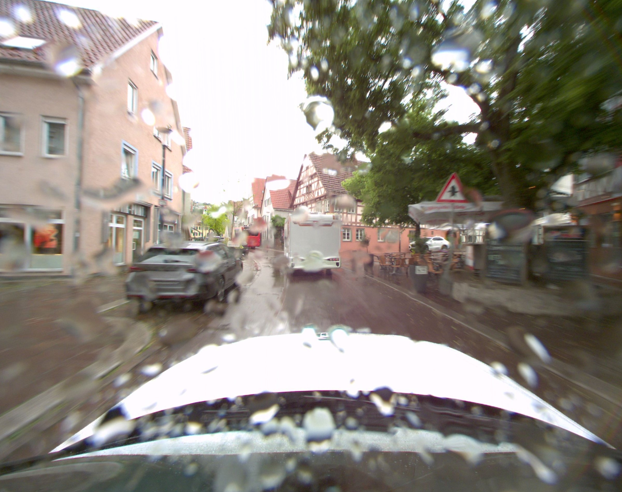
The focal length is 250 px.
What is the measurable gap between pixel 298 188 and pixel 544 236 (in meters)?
25.1

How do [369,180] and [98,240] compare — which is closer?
[98,240]

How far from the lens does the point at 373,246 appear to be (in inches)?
979

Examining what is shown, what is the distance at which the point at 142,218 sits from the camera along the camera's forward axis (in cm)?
1214

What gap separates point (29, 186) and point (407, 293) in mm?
11856

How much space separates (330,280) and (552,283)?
22.6ft

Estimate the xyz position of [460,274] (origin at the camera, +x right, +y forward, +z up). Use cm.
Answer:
(419, 682, -79)

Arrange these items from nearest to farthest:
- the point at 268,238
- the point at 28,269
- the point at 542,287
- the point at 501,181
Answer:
1. the point at 542,287
2. the point at 501,181
3. the point at 28,269
4. the point at 268,238

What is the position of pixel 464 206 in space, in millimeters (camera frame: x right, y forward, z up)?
(4641, 7270, 1173)

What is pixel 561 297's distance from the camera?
4.46 meters

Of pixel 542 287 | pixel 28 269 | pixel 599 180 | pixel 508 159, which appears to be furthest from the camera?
pixel 599 180

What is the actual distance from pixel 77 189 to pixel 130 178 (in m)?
2.98

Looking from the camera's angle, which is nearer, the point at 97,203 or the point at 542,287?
the point at 542,287

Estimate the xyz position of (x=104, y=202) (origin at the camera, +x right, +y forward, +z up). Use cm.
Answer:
(-726, 919, 152)

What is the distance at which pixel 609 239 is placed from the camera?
8.80 metres

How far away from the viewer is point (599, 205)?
918cm

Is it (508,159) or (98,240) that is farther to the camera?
(98,240)

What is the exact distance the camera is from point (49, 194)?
8286mm

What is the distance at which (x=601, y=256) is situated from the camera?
9280 mm

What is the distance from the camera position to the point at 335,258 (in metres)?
10.4

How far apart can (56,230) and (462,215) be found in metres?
14.0

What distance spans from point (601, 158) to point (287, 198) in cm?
3574

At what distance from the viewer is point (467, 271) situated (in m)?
7.20
